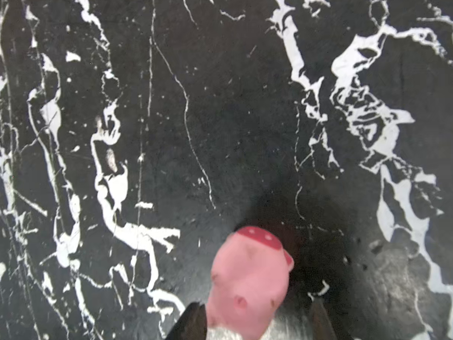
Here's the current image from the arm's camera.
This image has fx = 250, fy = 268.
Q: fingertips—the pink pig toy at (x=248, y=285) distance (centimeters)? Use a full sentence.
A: The gap between the jaw tips and the pink pig toy at (x=248, y=285) is about 1.2 cm.
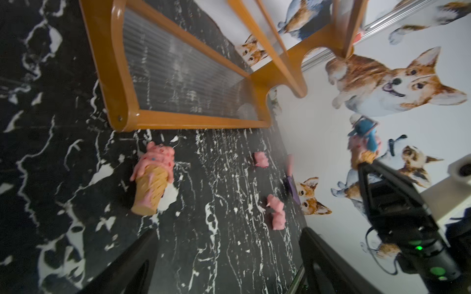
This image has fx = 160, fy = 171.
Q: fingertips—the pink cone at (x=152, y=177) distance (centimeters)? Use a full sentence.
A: The gap between the jaw tips and the pink cone at (x=152, y=177) is about 10.0 cm.
